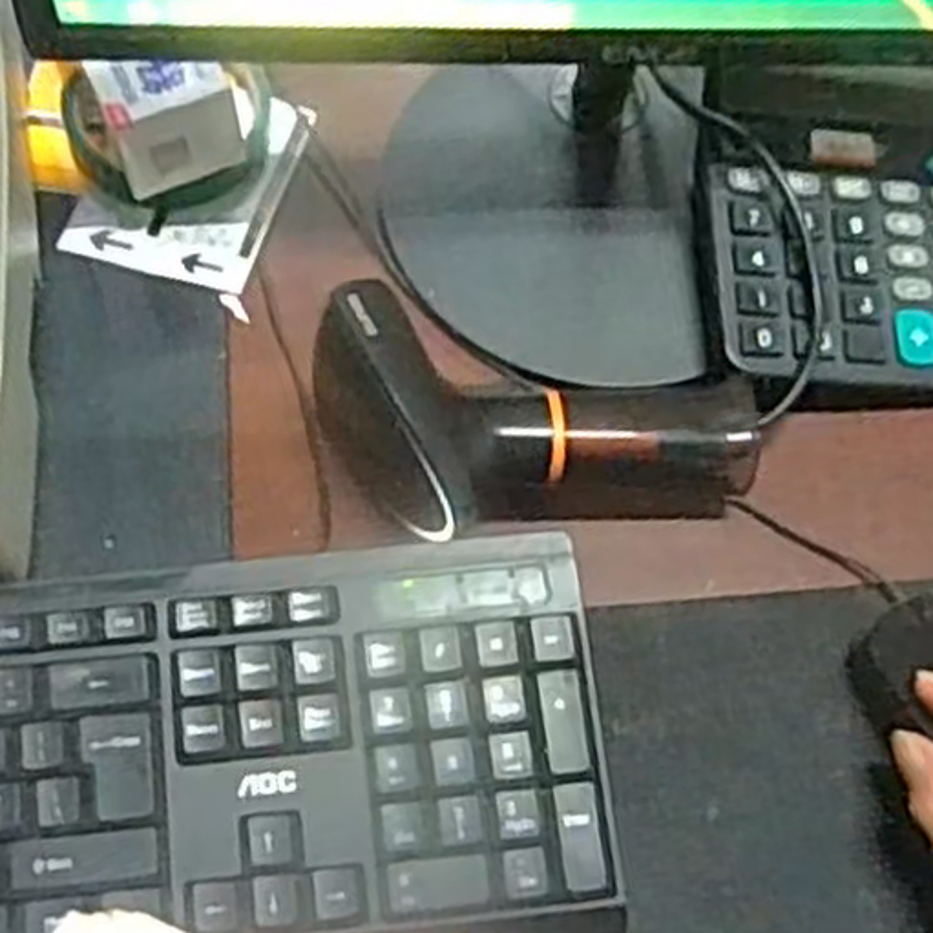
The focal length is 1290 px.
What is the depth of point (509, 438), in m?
0.43
